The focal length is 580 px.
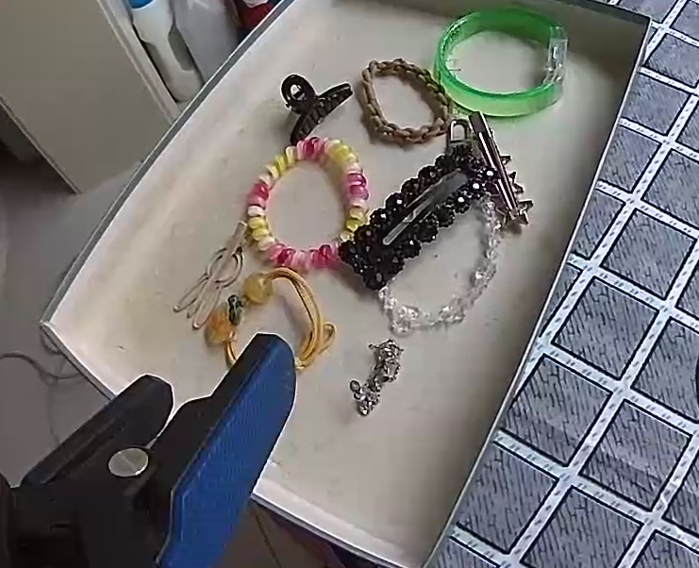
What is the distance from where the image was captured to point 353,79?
32.1cm

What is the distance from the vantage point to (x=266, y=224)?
286 mm

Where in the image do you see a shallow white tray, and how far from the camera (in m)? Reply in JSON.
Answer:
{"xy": [150, 225], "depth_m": 0.305}

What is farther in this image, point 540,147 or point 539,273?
point 540,147

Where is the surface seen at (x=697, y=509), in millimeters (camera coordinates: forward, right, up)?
(190, 130, -97)

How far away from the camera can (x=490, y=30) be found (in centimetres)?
31.3

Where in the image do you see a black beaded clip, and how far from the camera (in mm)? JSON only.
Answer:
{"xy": [420, 216], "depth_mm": 258}

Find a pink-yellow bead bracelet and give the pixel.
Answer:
(308, 203)

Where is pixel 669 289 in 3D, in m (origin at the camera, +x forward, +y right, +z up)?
(0.230, 0.140, -0.006)

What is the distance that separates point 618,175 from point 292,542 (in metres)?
0.706

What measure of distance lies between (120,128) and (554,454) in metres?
1.043

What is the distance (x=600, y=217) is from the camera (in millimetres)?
254

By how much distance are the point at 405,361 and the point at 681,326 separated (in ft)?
0.397

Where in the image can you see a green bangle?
[499, 74]

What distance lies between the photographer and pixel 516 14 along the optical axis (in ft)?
0.976

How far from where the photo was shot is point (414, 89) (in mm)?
305

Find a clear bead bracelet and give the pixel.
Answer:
[446, 285]

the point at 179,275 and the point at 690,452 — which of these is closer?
the point at 690,452

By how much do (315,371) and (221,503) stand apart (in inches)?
6.54

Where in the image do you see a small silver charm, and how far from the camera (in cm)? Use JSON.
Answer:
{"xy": [377, 375], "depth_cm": 24.5}

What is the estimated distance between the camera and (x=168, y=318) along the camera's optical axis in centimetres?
28.5

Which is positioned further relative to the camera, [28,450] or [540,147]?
[28,450]

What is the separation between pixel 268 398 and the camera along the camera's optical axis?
0.360 ft
